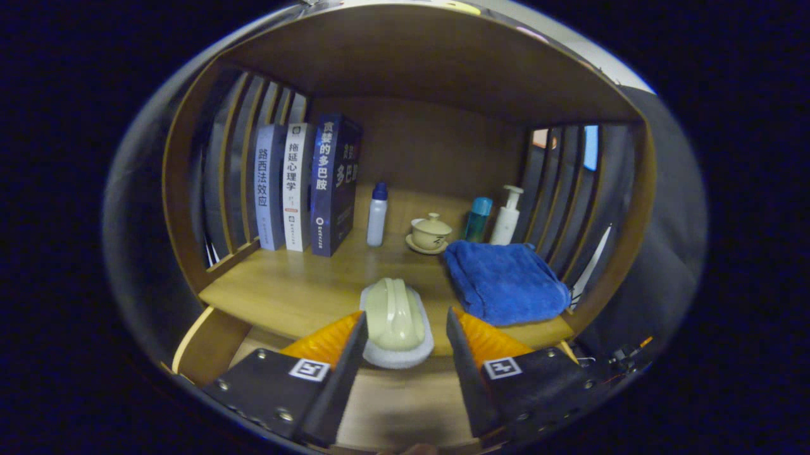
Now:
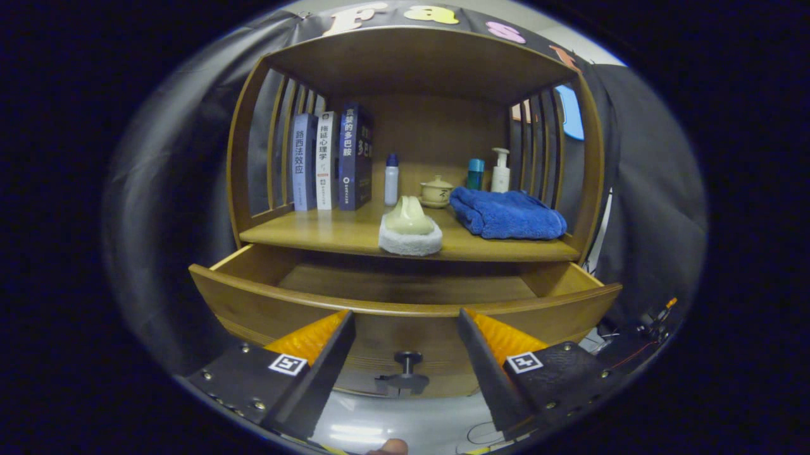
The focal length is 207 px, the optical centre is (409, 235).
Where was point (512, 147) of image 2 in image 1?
[527, 179]
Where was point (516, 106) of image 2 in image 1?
[542, 131]
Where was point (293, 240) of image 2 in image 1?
[258, 322]
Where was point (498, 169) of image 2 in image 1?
[506, 211]
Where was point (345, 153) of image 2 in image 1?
[319, 185]
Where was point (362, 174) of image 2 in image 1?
[341, 208]
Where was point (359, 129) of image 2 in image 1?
[340, 151]
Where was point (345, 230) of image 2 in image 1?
[320, 305]
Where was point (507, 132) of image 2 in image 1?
[524, 158]
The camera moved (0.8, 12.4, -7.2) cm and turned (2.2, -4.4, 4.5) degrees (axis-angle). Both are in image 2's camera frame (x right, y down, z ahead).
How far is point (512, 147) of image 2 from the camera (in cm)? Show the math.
In image 1: (527, 179)
Lens distortion: too large to triangulate
Depth ≈ 45.8 cm
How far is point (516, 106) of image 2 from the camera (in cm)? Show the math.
In image 1: (542, 131)
Lens distortion: too large to triangulate
Depth ≈ 40.8 cm
